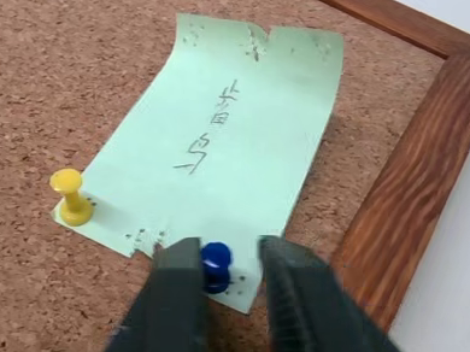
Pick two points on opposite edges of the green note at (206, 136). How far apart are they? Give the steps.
Physical size ≈ 5.0 cm
Edges: (134, 105), (304, 179)
Size in the image = √((304 − 134)² + (179 − 105)²) = 185 px
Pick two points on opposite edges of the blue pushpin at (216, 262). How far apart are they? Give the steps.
Physical size ≈ 1.2 cm
Edges: (216, 241), (216, 293)
Size in the image = 293 − 241 = 52 px
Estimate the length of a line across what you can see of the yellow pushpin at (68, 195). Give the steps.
Physical size ≈ 1.4 cm
Edges: (58, 170), (81, 225)
Size in the image = √((81 − 58)² + (225 − 170)²) = 60 px
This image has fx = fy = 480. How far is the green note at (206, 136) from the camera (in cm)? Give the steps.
Depth = focal length × physical size ÷ size in the image = 480 × 5.0 ÷ 185 = 13.0 cm
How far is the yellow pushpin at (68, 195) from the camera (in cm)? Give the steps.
Depth = focal length × physical size ÷ size in the image = 480 × 1.4 ÷ 60 = 11.2 cm
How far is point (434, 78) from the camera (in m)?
0.15
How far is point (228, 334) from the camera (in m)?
0.10
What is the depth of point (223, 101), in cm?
13.4
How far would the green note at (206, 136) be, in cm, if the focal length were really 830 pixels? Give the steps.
Depth = focal length × physical size ÷ size in the image = 830 × 5.0 ÷ 185 = 22.4 cm
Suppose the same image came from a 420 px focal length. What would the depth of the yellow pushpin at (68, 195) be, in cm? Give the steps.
Depth = focal length × physical size ÷ size in the image = 420 × 1.4 ÷ 60 = 9.8 cm
